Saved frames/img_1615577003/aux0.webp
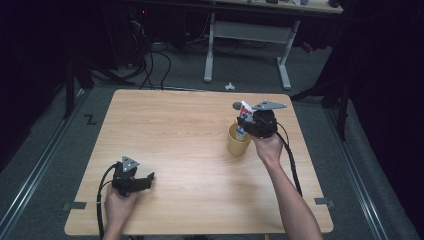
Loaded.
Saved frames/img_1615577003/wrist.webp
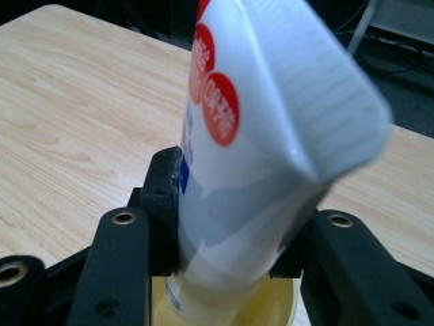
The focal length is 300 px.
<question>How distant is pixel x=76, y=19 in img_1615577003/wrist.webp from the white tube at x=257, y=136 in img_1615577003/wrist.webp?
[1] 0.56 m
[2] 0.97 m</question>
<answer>1</answer>
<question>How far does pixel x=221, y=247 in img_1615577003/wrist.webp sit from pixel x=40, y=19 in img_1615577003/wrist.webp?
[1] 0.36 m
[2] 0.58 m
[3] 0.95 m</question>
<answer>2</answer>
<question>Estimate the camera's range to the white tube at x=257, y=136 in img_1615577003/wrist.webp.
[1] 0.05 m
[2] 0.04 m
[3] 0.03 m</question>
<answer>1</answer>
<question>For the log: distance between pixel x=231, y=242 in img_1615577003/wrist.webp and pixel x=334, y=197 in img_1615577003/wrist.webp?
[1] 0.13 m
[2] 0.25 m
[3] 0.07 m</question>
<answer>2</answer>
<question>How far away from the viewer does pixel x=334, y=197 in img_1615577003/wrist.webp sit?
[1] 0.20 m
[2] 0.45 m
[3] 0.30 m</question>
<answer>3</answer>
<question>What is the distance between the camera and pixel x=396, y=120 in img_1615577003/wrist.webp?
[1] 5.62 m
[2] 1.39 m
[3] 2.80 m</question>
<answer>2</answer>
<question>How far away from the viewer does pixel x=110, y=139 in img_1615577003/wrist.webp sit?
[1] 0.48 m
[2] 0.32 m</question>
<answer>2</answer>
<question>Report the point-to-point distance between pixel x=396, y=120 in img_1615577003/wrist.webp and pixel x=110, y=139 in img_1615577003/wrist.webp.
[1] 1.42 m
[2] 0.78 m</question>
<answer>1</answer>
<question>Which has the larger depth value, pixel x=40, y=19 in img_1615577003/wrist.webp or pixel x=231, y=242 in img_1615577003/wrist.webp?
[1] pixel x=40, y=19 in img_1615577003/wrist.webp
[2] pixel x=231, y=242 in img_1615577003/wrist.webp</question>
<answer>1</answer>
